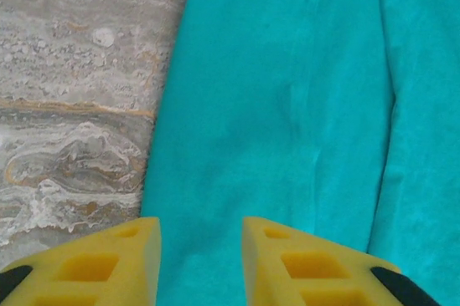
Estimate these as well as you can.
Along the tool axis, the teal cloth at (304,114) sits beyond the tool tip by 10.0 cm.
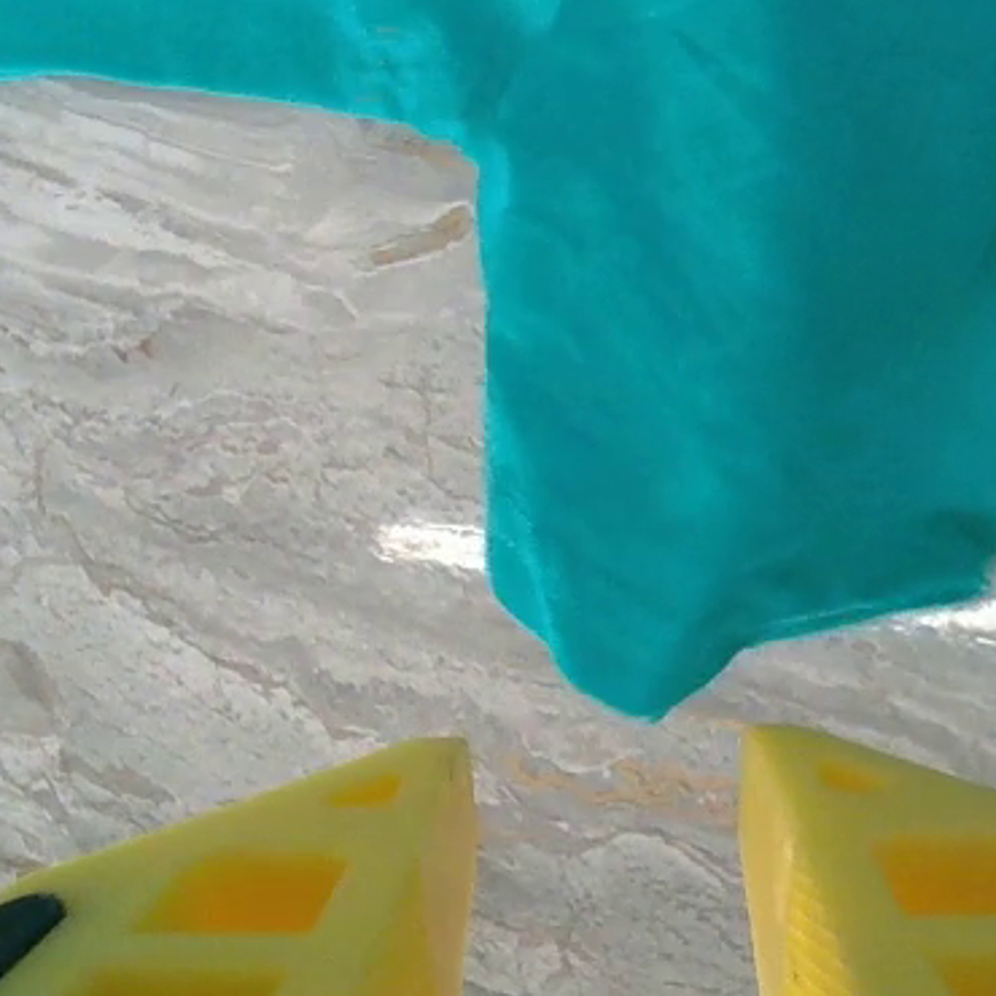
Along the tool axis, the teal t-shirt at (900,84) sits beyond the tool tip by 9.8 cm.
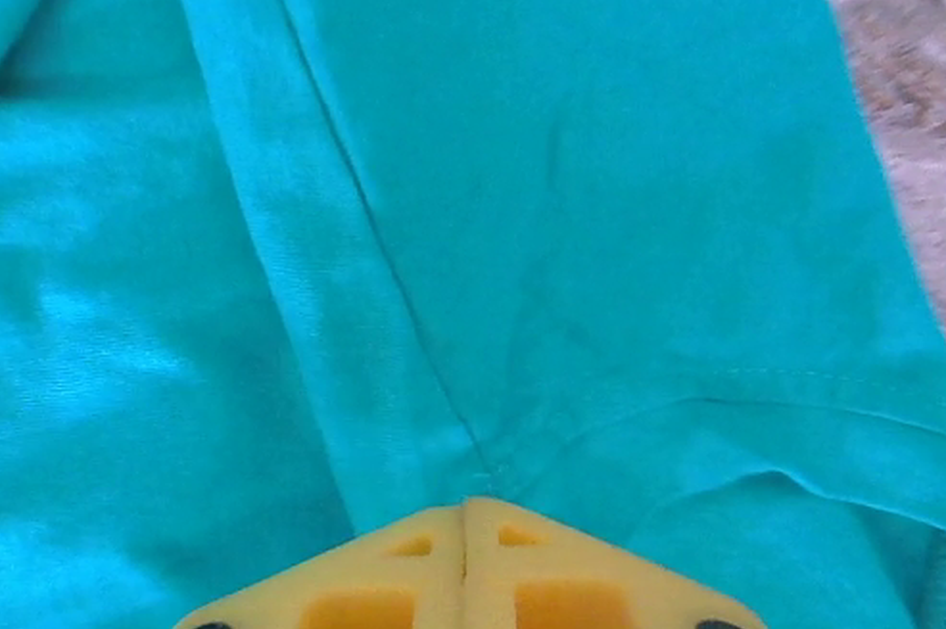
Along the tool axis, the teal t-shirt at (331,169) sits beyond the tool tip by 3.7 cm.
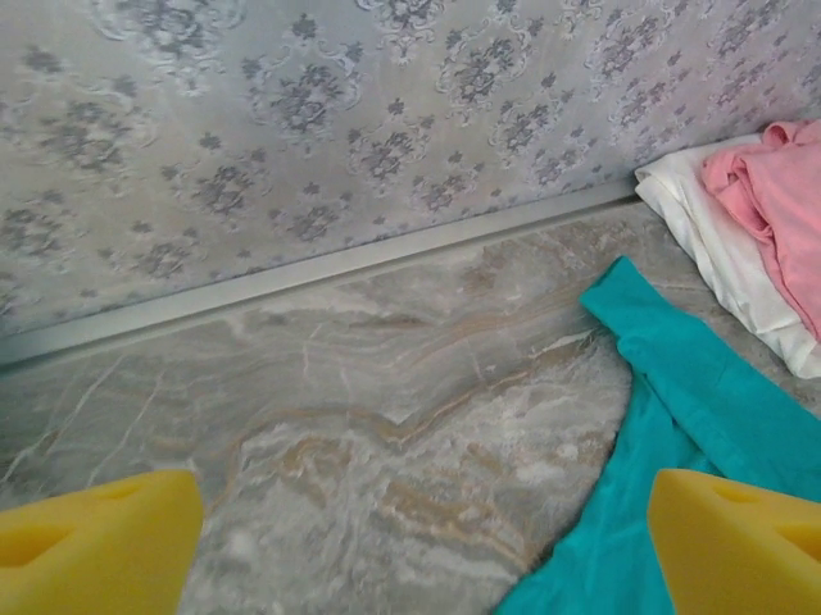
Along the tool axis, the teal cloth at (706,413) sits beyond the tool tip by 27.1 cm.
